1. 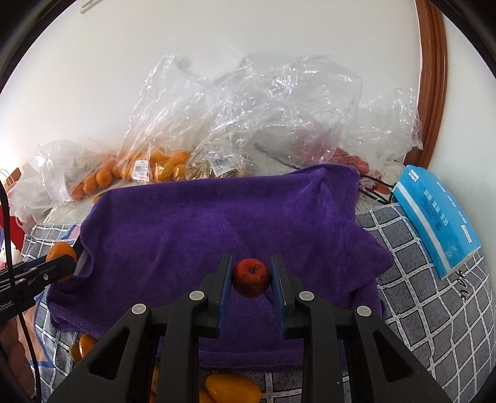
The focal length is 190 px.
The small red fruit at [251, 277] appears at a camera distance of 104mm.
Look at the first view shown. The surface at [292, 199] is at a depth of 236mm.
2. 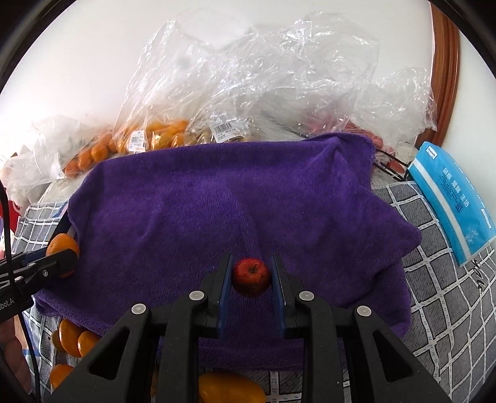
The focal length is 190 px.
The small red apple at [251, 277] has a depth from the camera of 102mm.
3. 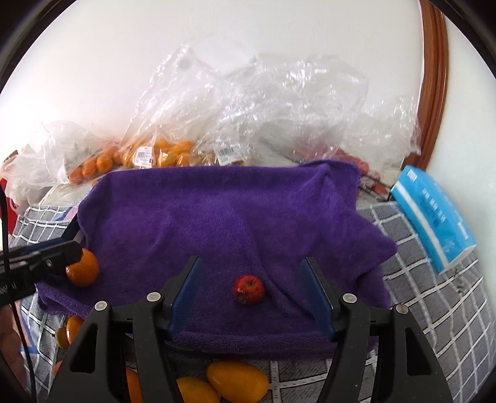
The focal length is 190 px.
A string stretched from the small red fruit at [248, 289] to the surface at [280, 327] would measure 41mm.
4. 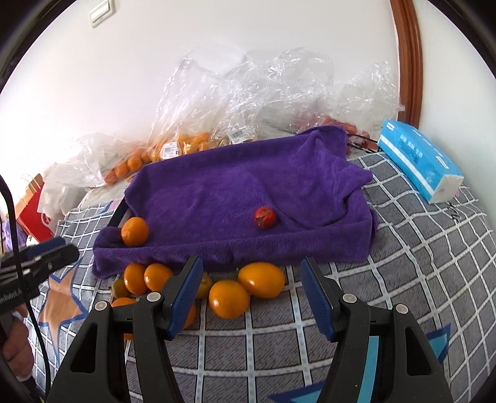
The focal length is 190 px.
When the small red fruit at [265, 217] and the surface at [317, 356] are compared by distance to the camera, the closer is the surface at [317, 356].
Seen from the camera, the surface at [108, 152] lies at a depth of 322mm.
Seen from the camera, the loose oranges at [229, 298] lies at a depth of 140mm.
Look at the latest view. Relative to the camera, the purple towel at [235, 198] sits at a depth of 255mm.
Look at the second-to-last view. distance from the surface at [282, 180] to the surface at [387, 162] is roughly 267mm
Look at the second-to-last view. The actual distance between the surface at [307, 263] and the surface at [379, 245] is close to 86mm.
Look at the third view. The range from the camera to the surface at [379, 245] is 136mm.
